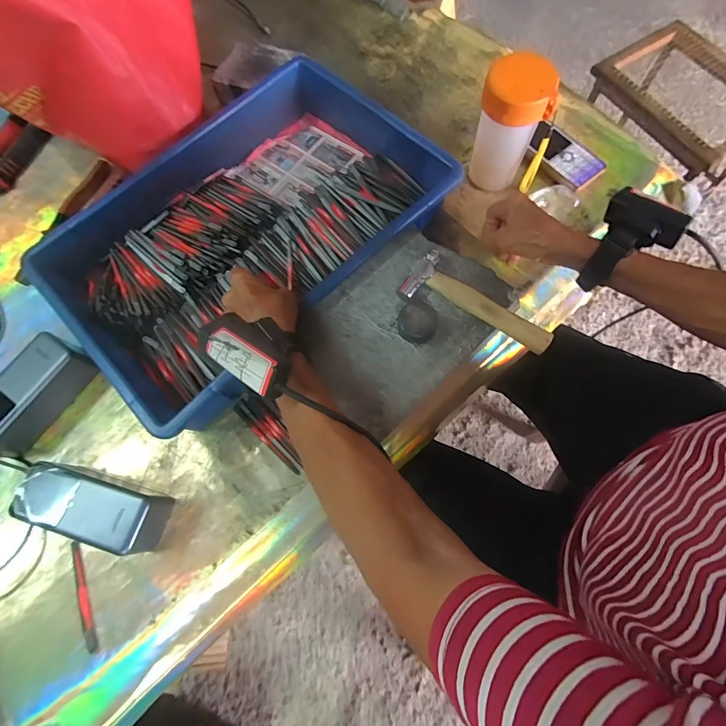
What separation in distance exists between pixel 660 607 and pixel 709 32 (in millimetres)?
1902

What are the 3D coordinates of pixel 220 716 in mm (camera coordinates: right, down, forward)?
(-282, 699, 778)

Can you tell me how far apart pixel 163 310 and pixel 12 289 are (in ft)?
0.759

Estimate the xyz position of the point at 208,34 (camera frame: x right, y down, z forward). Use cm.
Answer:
(-25.1, -53.4, 63.8)

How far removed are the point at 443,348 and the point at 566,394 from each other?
0.191 meters

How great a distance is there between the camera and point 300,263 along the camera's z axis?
45.7 centimetres

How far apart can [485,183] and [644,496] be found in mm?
396

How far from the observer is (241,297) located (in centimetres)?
35.3

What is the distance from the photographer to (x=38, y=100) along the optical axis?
0.485m

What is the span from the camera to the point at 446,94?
569 mm

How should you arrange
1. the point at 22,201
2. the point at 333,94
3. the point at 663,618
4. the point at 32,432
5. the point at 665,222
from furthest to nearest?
the point at 22,201, the point at 333,94, the point at 32,432, the point at 665,222, the point at 663,618

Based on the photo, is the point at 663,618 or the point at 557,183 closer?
the point at 663,618

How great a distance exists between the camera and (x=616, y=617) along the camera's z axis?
219 millimetres

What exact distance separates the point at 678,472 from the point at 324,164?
0.515 metres

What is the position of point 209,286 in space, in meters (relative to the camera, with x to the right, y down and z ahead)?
(-0.178, -0.089, 0.458)

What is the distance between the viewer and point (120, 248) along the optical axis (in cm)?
46.6

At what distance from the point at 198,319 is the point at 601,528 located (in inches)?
17.19

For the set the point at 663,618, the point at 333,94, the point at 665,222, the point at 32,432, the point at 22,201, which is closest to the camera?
the point at 663,618

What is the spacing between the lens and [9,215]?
54.2cm

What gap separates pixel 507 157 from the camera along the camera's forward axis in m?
0.471

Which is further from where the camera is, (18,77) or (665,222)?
(18,77)

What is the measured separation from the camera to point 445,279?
39.8cm

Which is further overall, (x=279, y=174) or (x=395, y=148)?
(x=279, y=174)
